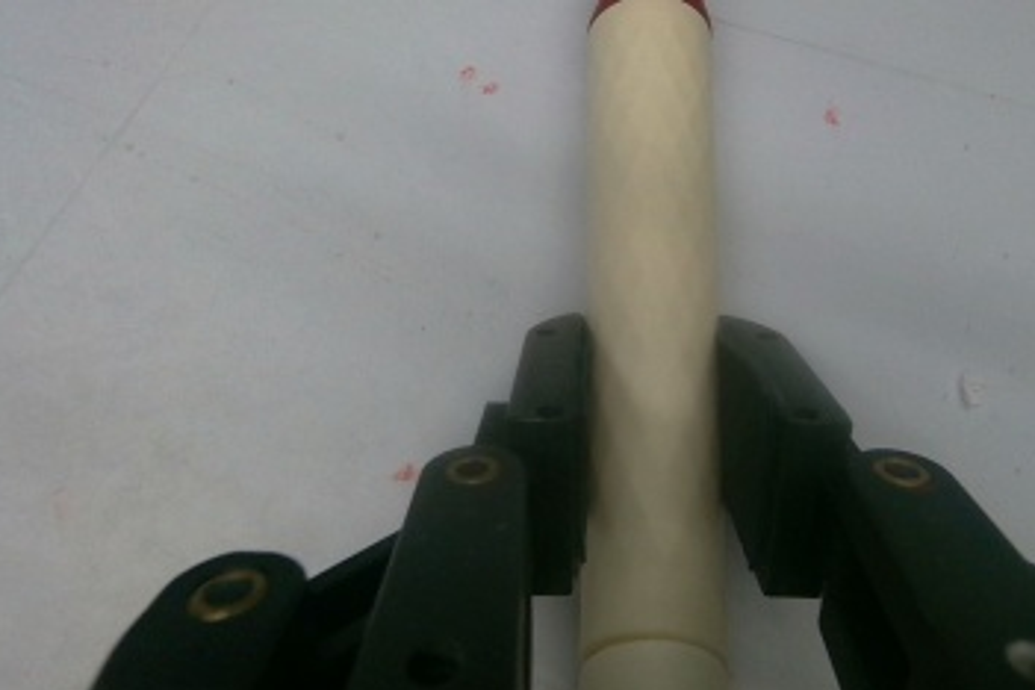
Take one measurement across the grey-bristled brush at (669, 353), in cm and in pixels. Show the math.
Actual size ≈ 1.7 cm
Edge pixels: (594, 353), (715, 353)
Size in pixels = 715 - 594 = 121 px
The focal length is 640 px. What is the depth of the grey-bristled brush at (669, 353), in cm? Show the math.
Depth = focal length · actual size / size in pixels = 640 · 1.7 / 121 = 9.0 cm
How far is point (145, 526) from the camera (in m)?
0.10
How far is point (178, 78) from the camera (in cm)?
13.3
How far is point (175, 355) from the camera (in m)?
0.11
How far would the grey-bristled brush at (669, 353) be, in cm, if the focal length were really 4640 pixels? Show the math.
Depth = focal length · actual size / size in pixels = 4640 · 1.7 / 121 = 65.2 cm
